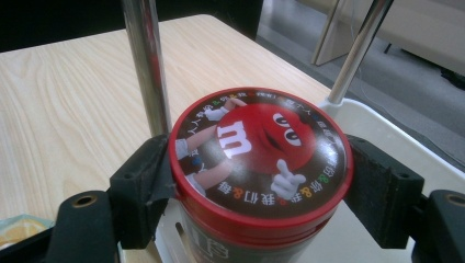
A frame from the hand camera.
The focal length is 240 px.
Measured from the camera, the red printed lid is 7.7cm away.
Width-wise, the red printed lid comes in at 5.7cm.
